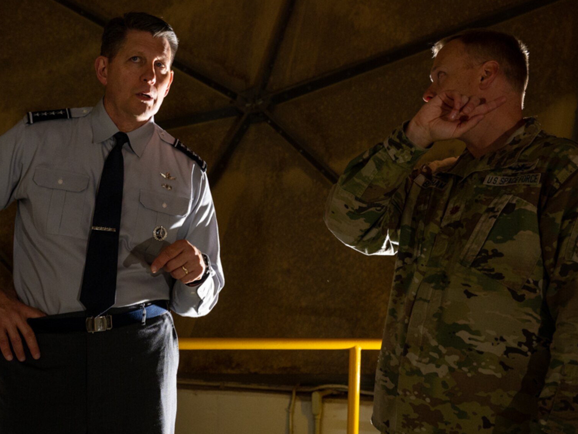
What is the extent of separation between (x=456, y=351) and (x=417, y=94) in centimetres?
375

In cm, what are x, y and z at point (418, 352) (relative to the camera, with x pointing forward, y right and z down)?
(189, 38, 40)

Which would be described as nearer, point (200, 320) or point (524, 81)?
point (524, 81)

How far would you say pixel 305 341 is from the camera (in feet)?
11.3

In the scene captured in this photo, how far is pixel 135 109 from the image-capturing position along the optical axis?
96.3 inches

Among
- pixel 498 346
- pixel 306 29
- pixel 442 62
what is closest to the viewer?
pixel 498 346

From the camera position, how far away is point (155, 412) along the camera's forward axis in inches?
89.2

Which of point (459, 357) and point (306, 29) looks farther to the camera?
point (306, 29)

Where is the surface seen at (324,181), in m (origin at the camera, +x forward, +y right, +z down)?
(5.46, 0.30, -0.30)

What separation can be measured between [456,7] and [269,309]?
294cm

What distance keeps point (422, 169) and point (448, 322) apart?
2.10ft

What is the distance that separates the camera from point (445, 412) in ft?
5.95

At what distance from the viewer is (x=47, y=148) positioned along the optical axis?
2376 millimetres

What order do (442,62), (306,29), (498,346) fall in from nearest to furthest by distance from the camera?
1. (498,346)
2. (442,62)
3. (306,29)

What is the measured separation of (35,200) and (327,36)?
11.8 ft

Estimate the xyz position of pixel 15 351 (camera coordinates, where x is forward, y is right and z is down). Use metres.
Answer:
(2.10, -0.89, 0.44)

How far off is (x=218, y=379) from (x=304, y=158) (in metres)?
2.09

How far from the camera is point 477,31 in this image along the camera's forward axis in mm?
2143

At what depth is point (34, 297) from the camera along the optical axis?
2.22 m

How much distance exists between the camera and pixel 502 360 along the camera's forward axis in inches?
69.5

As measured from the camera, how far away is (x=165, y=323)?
7.83 feet

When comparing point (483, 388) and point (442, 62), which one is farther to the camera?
point (442, 62)

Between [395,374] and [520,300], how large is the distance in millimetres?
452
